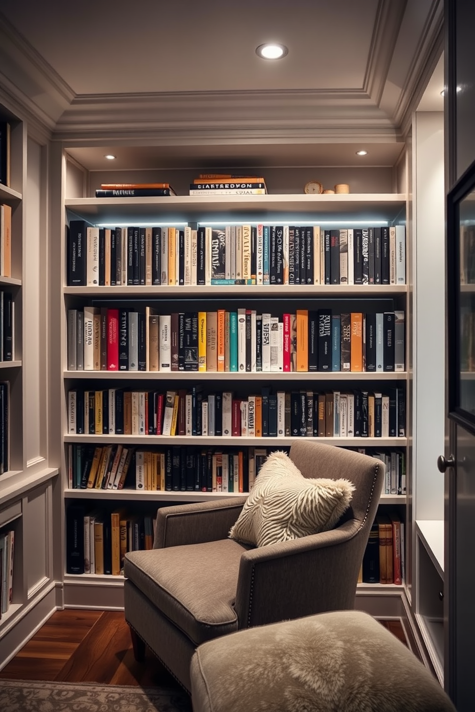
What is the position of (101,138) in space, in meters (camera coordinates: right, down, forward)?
(-0.66, -1.05, 2.79)

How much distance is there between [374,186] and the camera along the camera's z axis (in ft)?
10.0

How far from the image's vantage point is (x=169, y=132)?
2.75 metres

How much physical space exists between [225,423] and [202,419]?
113 millimetres

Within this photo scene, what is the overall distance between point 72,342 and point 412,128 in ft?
6.13

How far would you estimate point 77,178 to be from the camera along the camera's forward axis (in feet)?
10.1

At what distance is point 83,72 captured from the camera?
7.86ft

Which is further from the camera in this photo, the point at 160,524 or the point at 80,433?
the point at 80,433

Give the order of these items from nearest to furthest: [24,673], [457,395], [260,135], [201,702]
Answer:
1. [201,702]
2. [457,395]
3. [24,673]
4. [260,135]

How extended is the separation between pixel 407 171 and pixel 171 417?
5.26 ft

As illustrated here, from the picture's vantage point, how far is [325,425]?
2.80 metres

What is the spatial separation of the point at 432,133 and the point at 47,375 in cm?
208

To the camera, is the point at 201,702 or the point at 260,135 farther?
the point at 260,135

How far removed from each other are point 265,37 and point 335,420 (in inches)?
65.9

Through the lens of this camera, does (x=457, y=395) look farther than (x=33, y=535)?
No

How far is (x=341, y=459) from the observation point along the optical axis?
7.32ft

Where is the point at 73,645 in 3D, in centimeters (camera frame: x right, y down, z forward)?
(-71, 126, 250)

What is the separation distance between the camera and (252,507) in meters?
2.24

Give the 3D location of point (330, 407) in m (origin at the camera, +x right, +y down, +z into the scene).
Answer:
(0.45, 0.25, 2.80)

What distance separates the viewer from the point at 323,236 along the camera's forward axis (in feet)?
9.12

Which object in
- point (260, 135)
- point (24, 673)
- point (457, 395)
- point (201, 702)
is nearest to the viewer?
point (201, 702)

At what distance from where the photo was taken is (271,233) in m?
2.78

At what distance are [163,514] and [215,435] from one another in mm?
590
